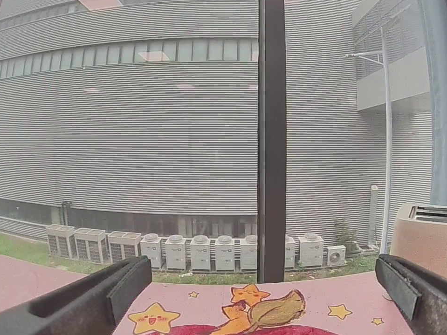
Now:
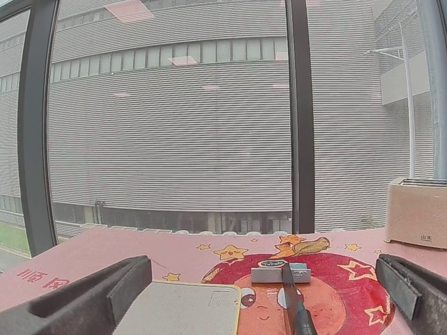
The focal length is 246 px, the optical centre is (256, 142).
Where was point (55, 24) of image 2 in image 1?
[6, 5]
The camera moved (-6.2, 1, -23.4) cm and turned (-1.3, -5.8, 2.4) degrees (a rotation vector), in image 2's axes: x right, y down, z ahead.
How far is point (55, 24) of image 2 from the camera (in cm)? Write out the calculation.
In image 1: (6, 5)
Lens distortion: too large to triangulate
Depth by eye ≈ 112.8 cm
